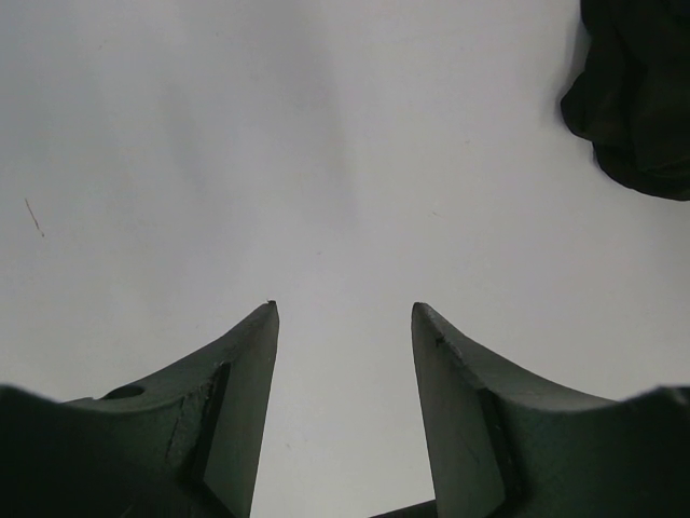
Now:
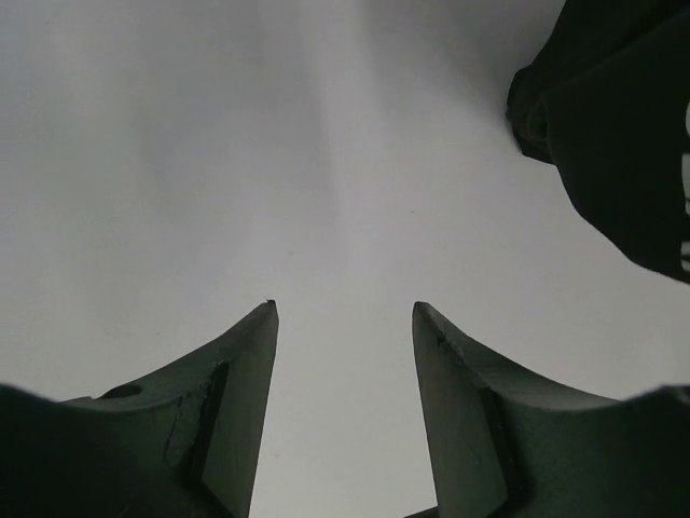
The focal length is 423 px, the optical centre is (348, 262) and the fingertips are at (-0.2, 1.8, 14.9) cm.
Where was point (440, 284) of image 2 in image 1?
[454, 281]
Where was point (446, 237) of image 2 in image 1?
[461, 237]
